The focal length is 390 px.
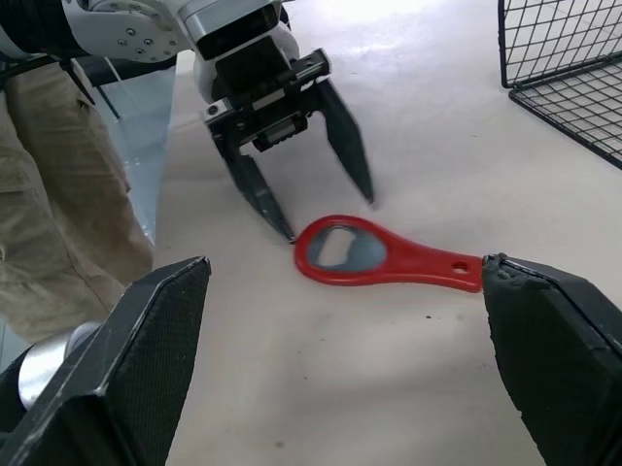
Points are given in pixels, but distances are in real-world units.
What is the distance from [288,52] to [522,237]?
15.7 centimetres

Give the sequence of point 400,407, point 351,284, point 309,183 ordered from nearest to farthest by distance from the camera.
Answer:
point 400,407 → point 351,284 → point 309,183

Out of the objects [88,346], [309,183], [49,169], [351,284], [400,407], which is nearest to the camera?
[88,346]

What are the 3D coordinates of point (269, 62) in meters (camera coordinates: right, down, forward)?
(-0.019, -0.089, 0.199)

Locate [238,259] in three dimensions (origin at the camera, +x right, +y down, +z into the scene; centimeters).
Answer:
(-3.4, 1.4, 19.8)

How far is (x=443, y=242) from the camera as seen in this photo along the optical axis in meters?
0.190

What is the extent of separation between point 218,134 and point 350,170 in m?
0.076

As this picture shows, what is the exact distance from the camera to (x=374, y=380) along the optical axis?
147mm

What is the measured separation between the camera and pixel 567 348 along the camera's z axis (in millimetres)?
65

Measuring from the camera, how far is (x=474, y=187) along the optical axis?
21.4 cm

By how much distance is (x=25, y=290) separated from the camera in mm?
710

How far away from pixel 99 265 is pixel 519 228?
86.8 cm

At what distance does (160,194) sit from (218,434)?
0.156 m

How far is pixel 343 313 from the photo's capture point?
0.170 meters

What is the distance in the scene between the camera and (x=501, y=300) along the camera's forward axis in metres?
0.087

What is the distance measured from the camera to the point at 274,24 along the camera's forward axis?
0.184m

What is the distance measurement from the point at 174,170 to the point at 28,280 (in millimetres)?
621

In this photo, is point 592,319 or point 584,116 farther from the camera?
point 584,116

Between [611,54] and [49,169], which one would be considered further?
[49,169]

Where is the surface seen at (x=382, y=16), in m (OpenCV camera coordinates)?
(0.084, -0.236, 0.413)

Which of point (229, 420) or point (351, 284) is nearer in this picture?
point (229, 420)

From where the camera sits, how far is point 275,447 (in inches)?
5.29

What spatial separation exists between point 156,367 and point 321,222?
0.145 meters
